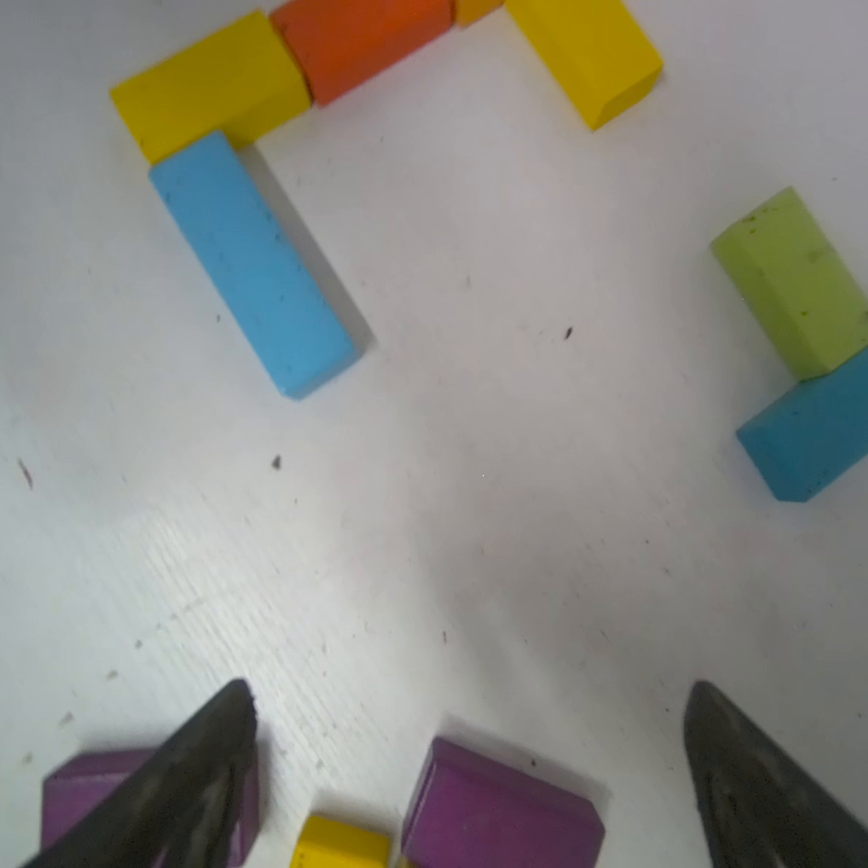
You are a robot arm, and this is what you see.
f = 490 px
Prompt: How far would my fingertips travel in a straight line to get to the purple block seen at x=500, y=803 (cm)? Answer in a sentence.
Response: The purple block seen at x=500, y=803 sits 8.3 centimeters from the gripper's fingertips.

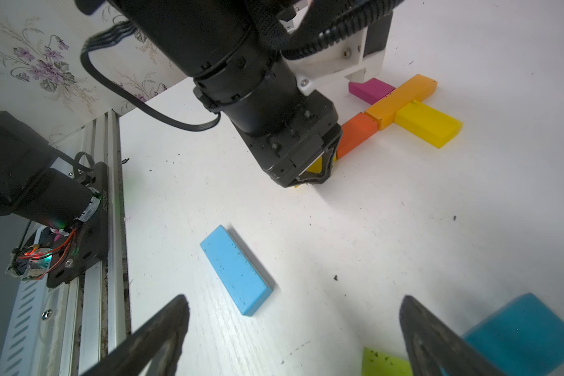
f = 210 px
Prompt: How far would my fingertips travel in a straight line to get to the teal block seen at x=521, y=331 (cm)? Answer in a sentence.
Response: The teal block seen at x=521, y=331 sits 14.9 centimeters from the gripper's fingertips.

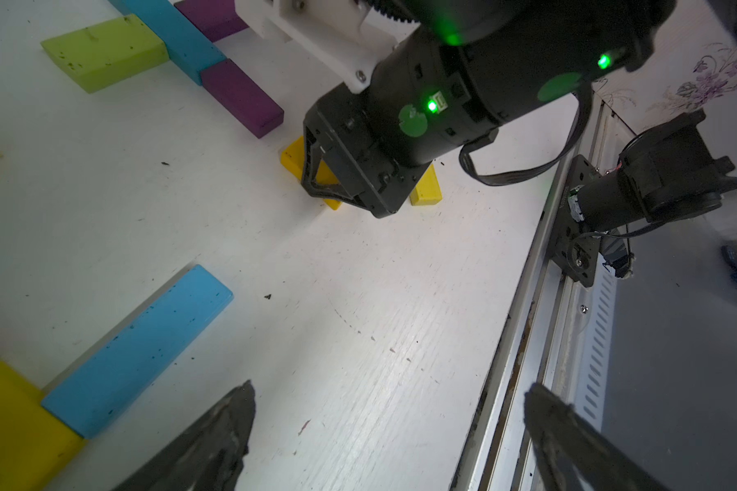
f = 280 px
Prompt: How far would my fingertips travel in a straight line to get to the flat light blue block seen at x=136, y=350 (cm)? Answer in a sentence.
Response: The flat light blue block seen at x=136, y=350 sits 14.8 centimeters from the gripper's fingertips.

